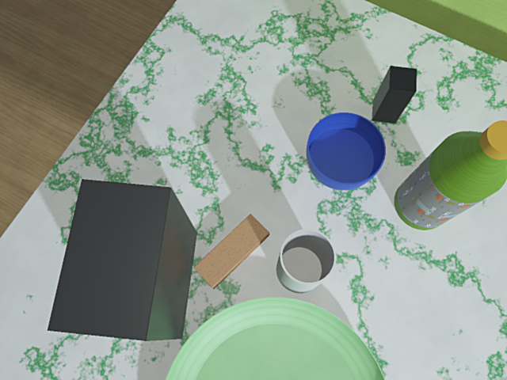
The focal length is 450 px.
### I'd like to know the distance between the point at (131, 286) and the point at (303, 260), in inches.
9

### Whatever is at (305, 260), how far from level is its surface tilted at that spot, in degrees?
0

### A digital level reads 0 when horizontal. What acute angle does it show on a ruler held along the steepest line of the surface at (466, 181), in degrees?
62

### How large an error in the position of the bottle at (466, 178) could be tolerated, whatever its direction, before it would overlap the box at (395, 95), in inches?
3

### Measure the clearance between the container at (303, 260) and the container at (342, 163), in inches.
3

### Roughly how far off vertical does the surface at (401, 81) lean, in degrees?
90

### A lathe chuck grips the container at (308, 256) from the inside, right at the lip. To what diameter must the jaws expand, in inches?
2

